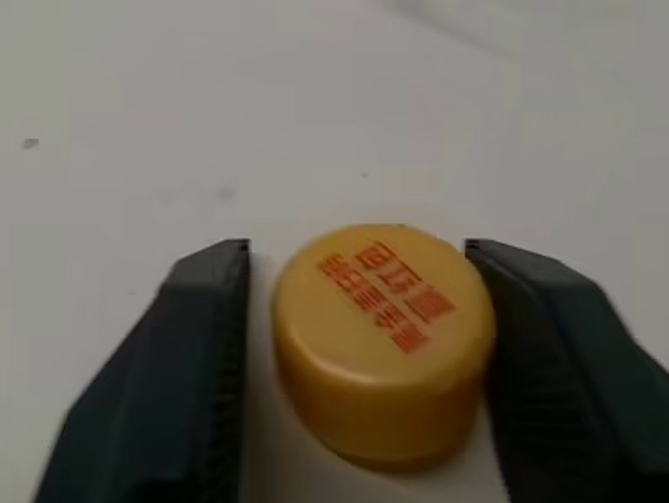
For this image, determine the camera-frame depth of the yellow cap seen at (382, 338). The camera's distance to the yellow cap seen at (382, 338) comes out to 88mm.
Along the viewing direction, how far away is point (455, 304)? From where the picture was taken, point (455, 304) is about 84mm away.
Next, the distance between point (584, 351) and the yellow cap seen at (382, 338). Between point (584, 351) and the yellow cap seen at (382, 338), the distance is 25mm.
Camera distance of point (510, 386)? Point (510, 386) has a depth from the camera of 83mm.
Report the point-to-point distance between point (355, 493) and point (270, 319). Point (270, 319) lies at a distance from point (355, 493) of about 26mm.
